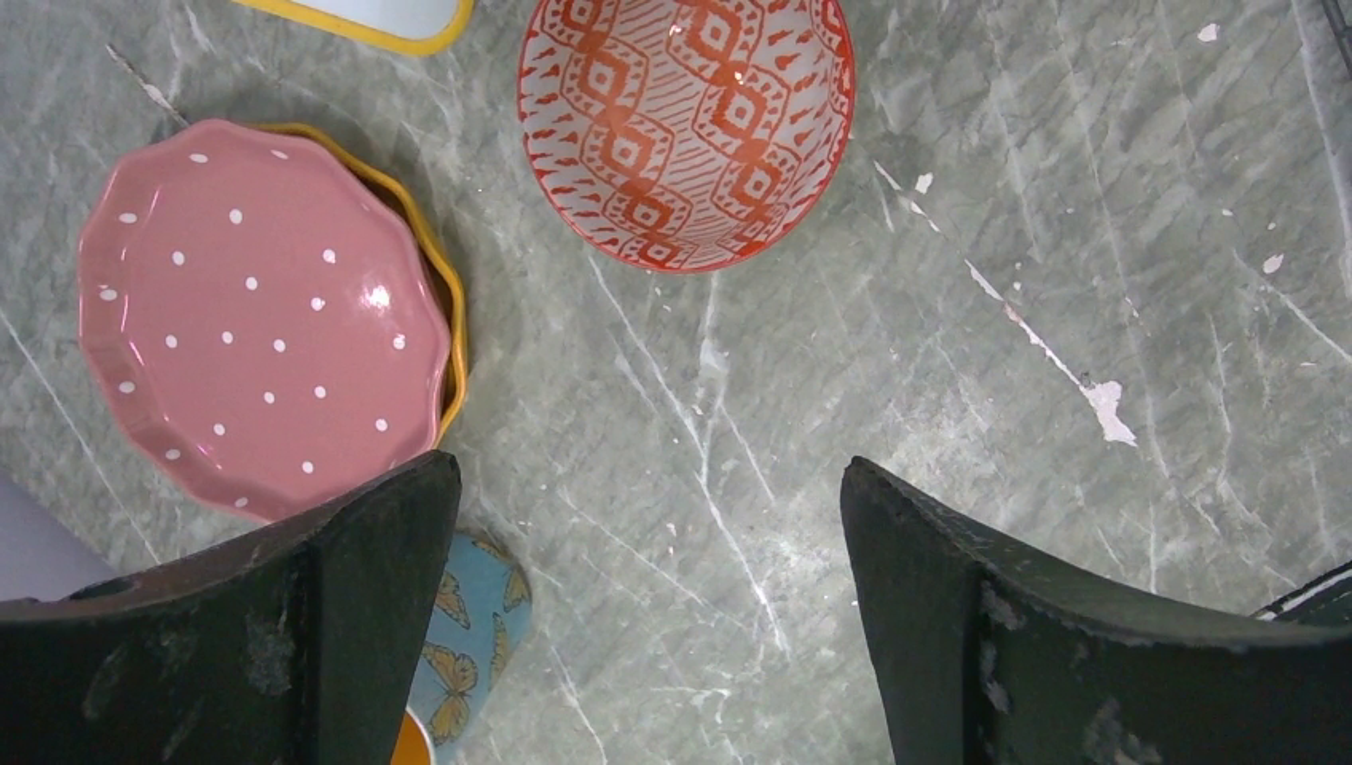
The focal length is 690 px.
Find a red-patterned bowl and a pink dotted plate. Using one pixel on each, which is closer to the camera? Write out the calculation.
Red-patterned bowl: at (687, 94), depth ≈ 27.7 cm
Pink dotted plate: at (265, 338), depth ≈ 34.1 cm
Compare the depths: 27.7 < 34.1
Answer: red-patterned bowl
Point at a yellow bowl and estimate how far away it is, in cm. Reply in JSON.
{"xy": [386, 187], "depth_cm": 31.2}
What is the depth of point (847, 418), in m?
0.33
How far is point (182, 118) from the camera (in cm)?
34.6
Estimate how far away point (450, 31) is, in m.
0.28
